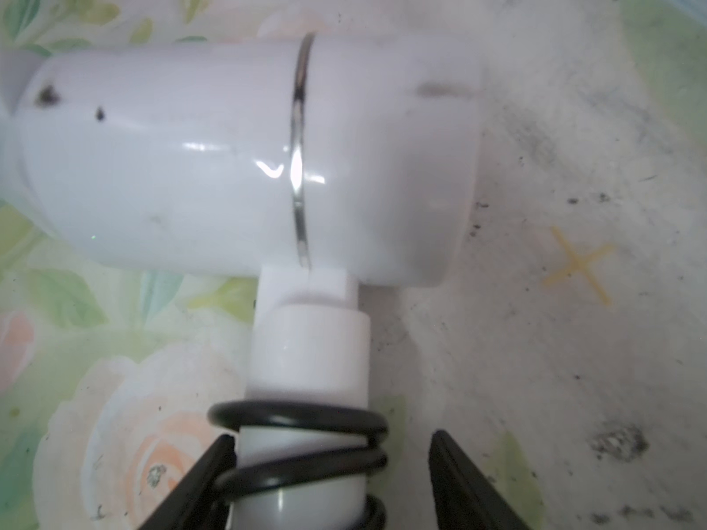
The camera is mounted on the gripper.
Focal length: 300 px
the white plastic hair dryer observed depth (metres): 0.067
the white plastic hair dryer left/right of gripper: left
